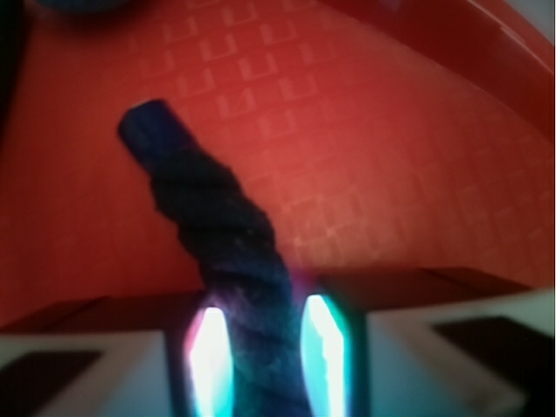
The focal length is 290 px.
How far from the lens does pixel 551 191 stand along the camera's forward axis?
0.08m

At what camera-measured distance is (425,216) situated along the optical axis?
0.07 metres

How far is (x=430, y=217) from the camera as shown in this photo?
75 millimetres

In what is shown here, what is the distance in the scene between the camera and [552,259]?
7.5 cm
